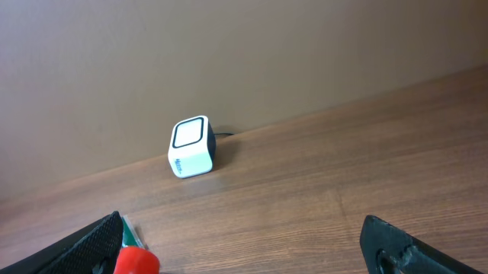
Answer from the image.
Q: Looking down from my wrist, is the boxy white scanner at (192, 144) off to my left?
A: yep
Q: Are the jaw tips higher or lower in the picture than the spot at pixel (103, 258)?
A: The jaw tips are higher in the picture.
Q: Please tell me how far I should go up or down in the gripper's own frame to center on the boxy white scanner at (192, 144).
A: It's 157 millimeters down in the gripper's frame.
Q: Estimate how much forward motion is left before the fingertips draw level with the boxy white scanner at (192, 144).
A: About 383 millimeters along the axis.
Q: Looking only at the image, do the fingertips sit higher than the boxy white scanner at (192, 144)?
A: Nope.
